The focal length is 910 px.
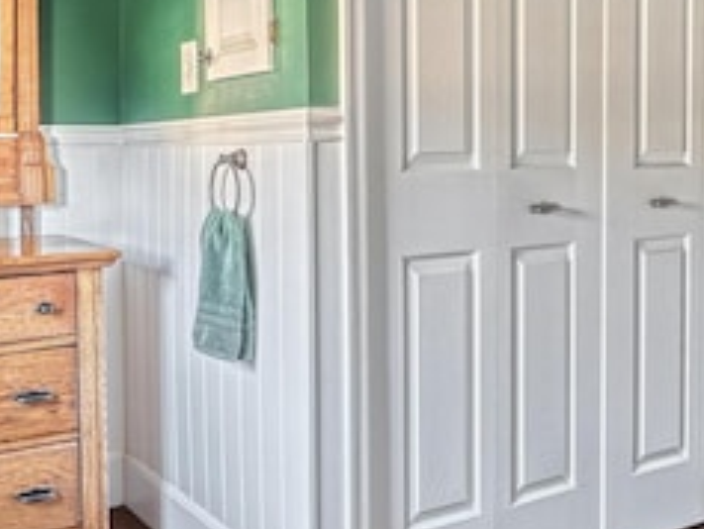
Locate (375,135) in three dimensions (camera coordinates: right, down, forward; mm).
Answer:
(43, -280, 1943)

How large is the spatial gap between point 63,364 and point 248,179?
613 millimetres

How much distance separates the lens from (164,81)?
2.36 meters

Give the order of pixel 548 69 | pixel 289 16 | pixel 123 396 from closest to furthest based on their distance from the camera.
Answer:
pixel 289 16 < pixel 548 69 < pixel 123 396

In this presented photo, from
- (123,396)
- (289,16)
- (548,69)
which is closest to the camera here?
(289,16)

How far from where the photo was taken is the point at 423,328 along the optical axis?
81.7 inches

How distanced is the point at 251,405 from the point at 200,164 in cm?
60

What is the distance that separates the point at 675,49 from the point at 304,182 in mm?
1204

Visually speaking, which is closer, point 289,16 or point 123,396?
point 289,16

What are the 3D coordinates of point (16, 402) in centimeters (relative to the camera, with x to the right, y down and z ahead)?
(-77, 31, 203)

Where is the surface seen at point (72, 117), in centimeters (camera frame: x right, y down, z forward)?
(-81, -43, 252)

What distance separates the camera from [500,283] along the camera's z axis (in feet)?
7.19

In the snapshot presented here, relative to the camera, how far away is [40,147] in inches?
94.9

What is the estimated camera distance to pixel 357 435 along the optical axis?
198 centimetres

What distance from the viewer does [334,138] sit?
186 cm

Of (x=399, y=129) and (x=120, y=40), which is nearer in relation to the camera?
(x=399, y=129)

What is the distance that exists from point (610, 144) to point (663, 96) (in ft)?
0.79

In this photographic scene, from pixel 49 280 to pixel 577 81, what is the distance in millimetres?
1355

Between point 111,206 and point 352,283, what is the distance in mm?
1003

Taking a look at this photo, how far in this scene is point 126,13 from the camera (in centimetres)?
254

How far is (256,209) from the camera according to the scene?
6.60ft

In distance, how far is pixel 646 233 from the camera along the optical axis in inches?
97.8
